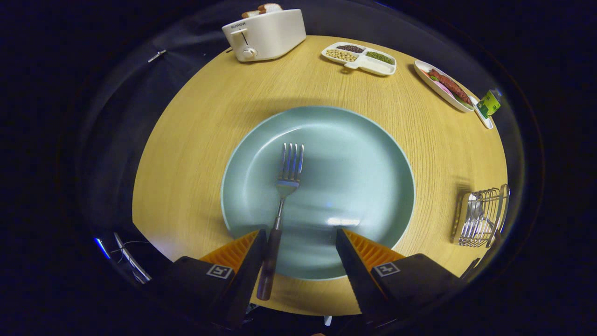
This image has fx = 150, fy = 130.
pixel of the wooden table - column 196, row 140
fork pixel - column 285, row 186
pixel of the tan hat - Can't see any tan hat.
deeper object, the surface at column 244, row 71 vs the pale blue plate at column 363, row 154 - The surface at column 244, row 71.
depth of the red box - No red box visible.
